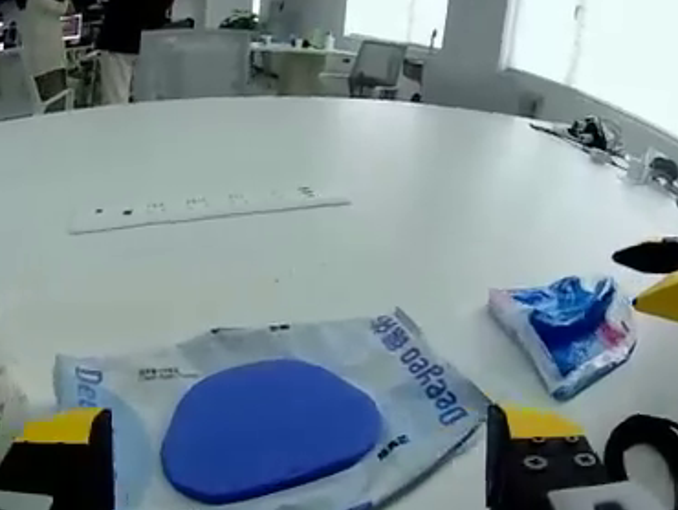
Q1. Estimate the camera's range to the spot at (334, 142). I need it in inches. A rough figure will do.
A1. about 24 in

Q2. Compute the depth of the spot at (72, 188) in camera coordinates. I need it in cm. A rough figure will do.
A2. about 38 cm

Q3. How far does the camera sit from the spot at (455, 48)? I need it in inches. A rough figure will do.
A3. about 106 in

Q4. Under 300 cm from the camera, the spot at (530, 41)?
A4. yes

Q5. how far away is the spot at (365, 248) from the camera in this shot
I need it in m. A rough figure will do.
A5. about 0.35 m

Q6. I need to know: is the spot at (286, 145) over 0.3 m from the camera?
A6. yes

